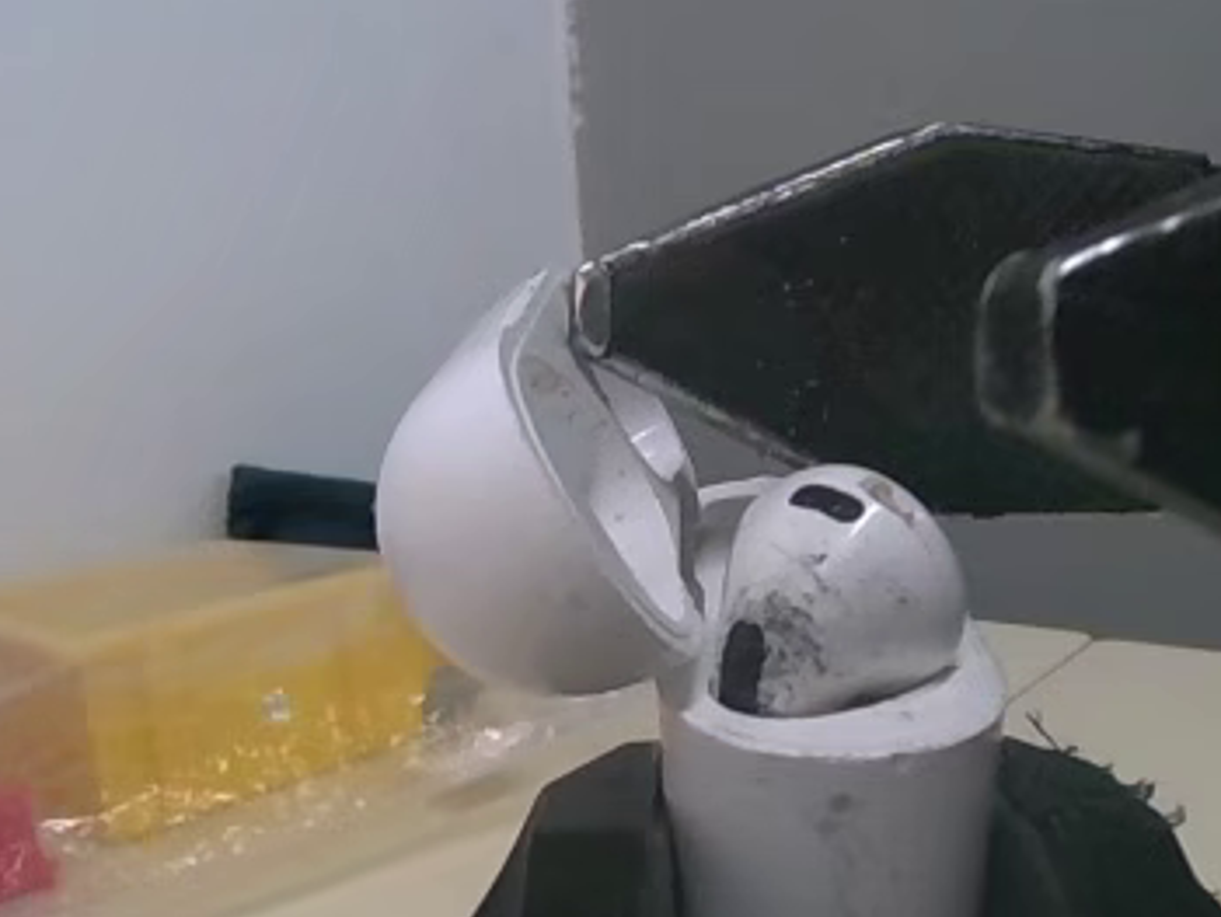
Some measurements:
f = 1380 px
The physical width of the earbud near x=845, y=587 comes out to 13mm.
